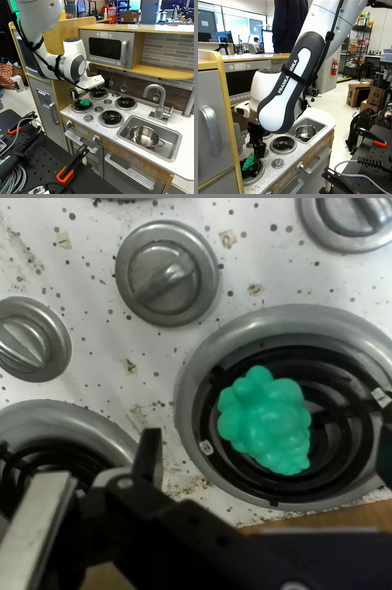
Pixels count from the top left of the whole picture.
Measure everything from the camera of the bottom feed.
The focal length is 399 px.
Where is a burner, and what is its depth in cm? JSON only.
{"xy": [298, 319], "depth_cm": 19.7}
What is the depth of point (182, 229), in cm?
18.8
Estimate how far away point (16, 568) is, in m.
0.082
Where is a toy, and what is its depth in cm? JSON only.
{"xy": [266, 421], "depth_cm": 16.7}
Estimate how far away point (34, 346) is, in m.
0.226
